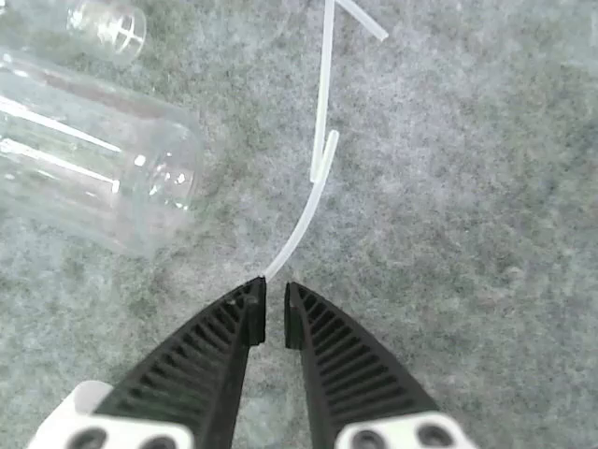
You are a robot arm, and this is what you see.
Q: How far does the surface at (401, 165) lie from the point of view of this shot? (in inches) Roughly is fine.
A: 6
Q: The surface at (242, 116) is how far from the camera? (in inches) Roughly is fine.
A: 7
Q: Distance of the surface at (242, 116) relative to the surface at (102, 366)? (in inches) Roughly is fine.
A: 4
Q: What's the length of the vector from the surface at (36, 336) to the surface at (401, 165)? (in inches) Roughly is fine.
A: 6
Q: Tell me the distance between the camera and the surface at (36, 336). (in inches) Roughly is fine.
A: 6
